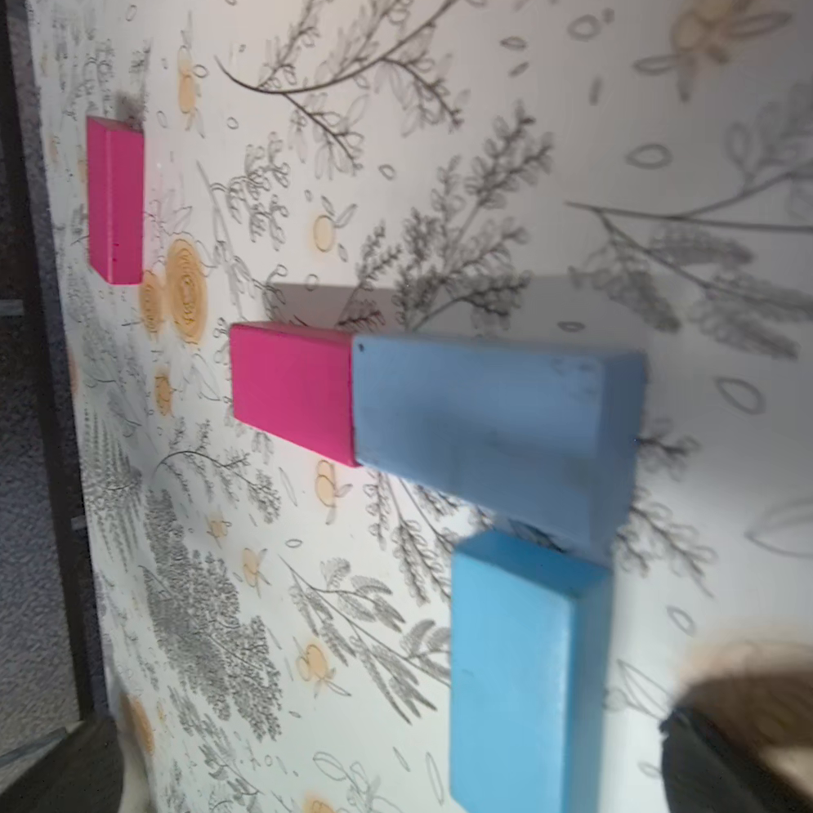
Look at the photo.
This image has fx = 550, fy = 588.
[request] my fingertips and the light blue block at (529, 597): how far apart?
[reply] 34mm in a straight line.
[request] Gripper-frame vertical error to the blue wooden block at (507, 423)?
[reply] It's 44mm up.
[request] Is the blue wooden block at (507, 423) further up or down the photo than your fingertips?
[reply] The blue wooden block at (507, 423) is further up in the photo.
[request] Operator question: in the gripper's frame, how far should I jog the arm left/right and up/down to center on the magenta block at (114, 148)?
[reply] Go 115mm left and 84mm up.
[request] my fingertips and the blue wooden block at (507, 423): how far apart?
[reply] 56mm in a straight line.
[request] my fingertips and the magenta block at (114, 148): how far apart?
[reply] 235mm in a straight line.
